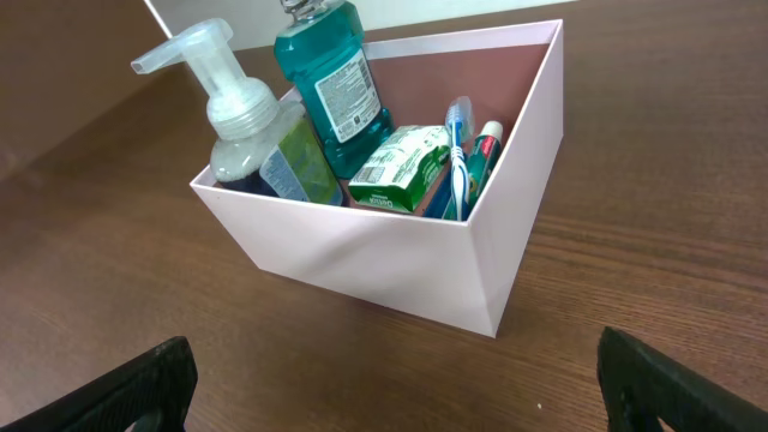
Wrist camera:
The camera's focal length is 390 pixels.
- which way in the cam pic up or down so the jaws face the blue plastic toothbrush
- up
- Distance, please: fingertips to the bottle at pixel 318,46. Roughly is fine.
- 10 inches
- If we only count the gripper's forward direction, how far is the blue plastic toothbrush from the fingertips? Roughly is fine.
- 9 inches
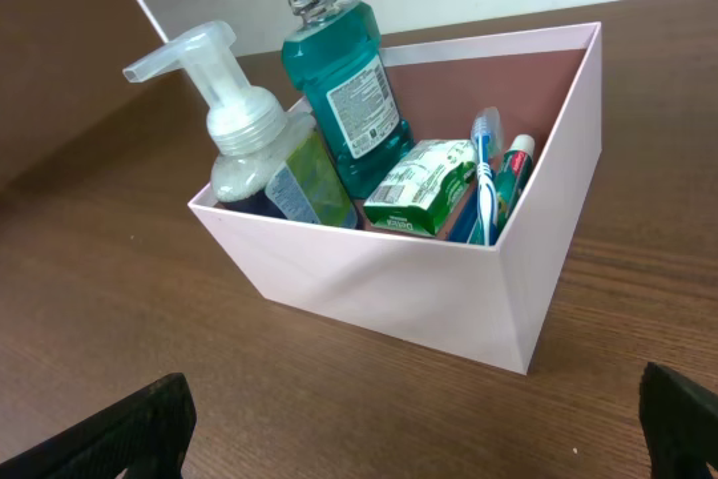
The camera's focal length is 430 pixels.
- which way in the cam pic up or down so the jaws face the bottle at pixel 330,51
- up
- Distance, please: fingertips to the blue plastic toothbrush. Roughly is fine.
- 10 inches
- If we only count the gripper's forward direction, how far is the bottle at pixel 330,51 from the fingertips? Roughly is fine.
- 9 inches
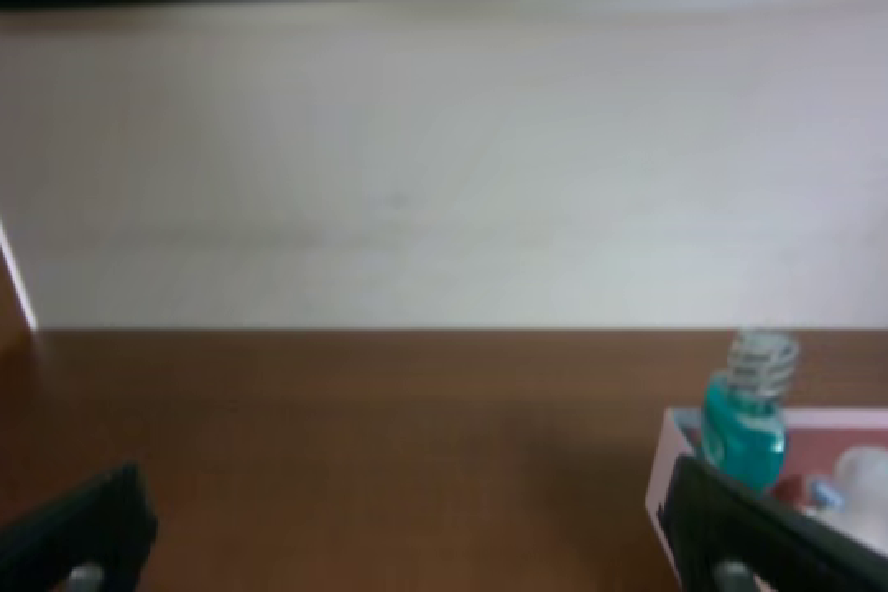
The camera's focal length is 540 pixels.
- Distance, please: fingertips to the bottle at pixel 742,418. Roughly is fine.
- 11 inches
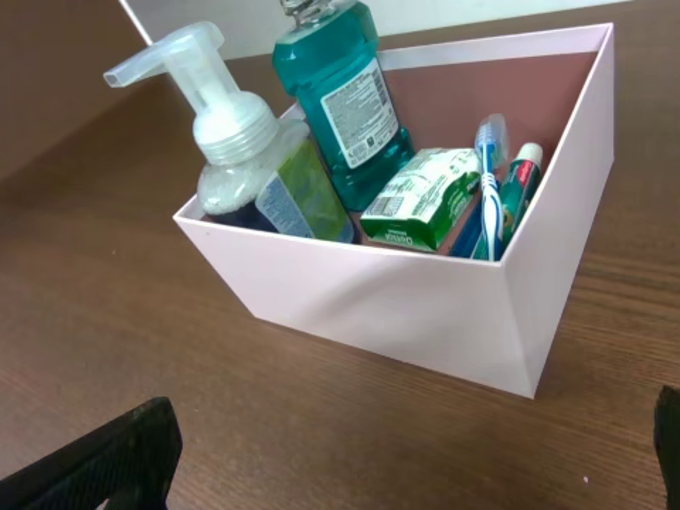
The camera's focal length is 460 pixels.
- Distance, please: fingertips to the blue plastic toothbrush. Roughly is fine.
- 10 inches
